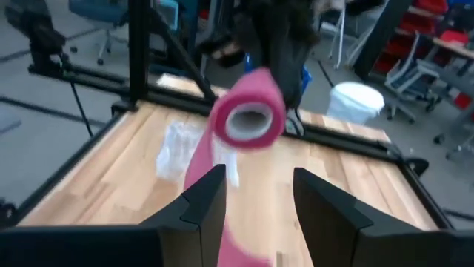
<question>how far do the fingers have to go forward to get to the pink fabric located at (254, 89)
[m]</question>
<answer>Approx. 0.029 meters.</answer>
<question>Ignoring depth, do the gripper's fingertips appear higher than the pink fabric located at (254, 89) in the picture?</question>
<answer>No.</answer>
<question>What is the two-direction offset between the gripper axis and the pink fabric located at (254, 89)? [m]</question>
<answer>0.002 meters left; 0.034 meters up.</answer>
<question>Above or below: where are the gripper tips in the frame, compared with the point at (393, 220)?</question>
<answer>Above.</answer>
